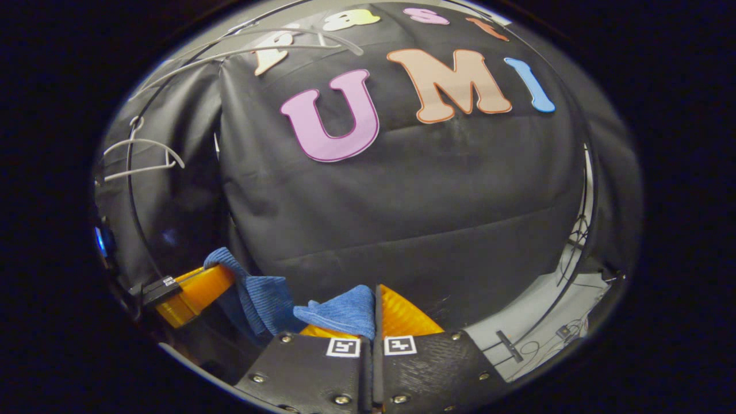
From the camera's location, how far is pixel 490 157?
43.8 cm

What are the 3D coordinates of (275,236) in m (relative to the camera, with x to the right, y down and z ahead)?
(-0.308, 0.090, 0.541)

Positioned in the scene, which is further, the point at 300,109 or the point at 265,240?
the point at 265,240

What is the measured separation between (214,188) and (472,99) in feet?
3.017

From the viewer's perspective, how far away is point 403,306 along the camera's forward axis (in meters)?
0.108

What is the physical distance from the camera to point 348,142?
480mm

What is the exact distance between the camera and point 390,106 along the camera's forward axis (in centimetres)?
43.1

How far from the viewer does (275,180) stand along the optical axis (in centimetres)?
51.9

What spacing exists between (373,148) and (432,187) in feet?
0.669

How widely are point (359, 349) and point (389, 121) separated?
0.526m

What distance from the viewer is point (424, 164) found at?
474 millimetres

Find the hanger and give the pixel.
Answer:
(144,157)

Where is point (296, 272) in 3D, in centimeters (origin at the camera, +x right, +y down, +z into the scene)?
(-25.6, 24.1, 57.8)

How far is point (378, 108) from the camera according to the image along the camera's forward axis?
0.437 meters

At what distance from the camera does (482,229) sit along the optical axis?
0.500 meters

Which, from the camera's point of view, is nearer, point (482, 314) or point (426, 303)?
point (426, 303)

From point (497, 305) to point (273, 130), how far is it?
1.344 m

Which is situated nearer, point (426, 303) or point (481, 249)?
point (481, 249)
